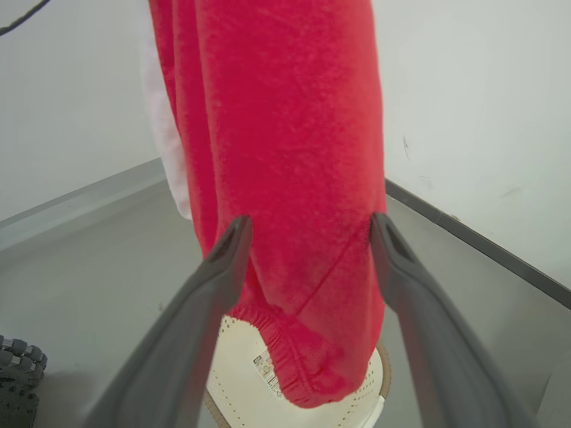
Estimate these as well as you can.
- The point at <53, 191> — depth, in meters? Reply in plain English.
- The depth of the point at <53, 191> is 0.729 meters.
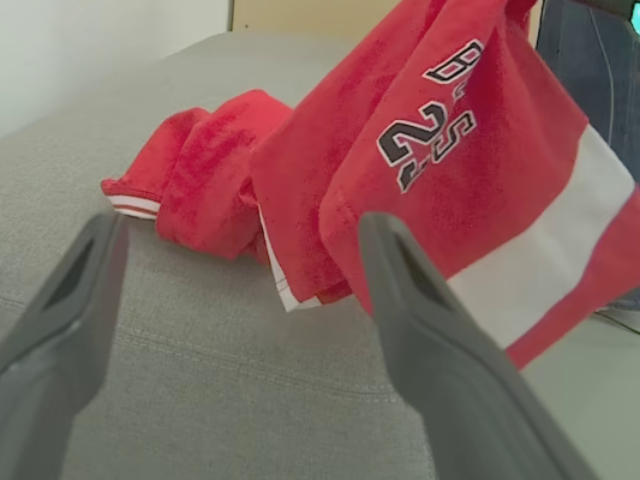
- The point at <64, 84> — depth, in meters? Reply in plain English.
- The depth of the point at <64, 84> is 1.023 meters.
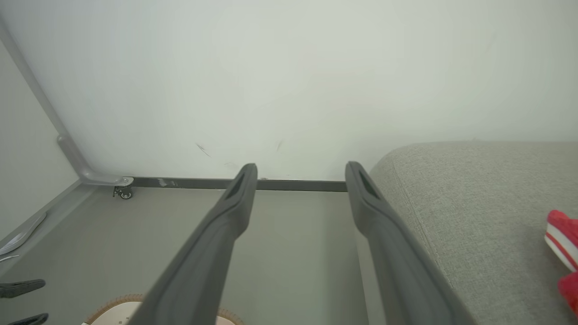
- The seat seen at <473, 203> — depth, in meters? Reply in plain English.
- The depth of the seat seen at <473, 203> is 0.256 meters.
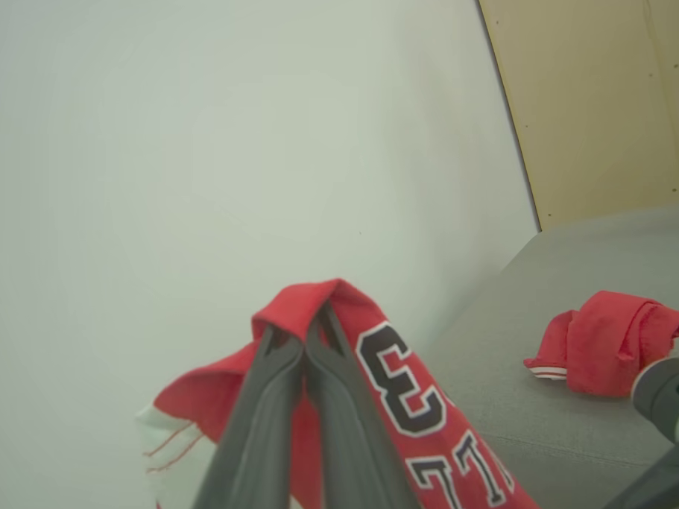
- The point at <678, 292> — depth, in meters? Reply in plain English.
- The depth of the point at <678, 292> is 0.674 meters.
